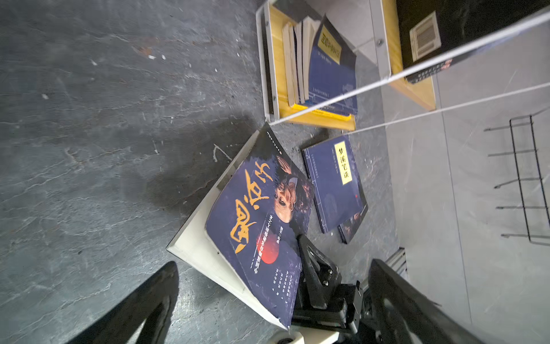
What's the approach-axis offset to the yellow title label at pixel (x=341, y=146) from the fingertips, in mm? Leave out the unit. 361
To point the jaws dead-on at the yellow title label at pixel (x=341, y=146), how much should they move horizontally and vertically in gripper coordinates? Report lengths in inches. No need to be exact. 6 right, 3 down
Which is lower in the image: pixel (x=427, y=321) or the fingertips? pixel (x=427, y=321)
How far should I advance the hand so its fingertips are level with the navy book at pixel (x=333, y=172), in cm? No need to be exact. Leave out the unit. 33
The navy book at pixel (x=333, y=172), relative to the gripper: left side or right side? right
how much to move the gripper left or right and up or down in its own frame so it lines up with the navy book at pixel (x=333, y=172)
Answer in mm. 140 right, 130 down
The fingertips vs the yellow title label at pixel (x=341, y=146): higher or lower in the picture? lower
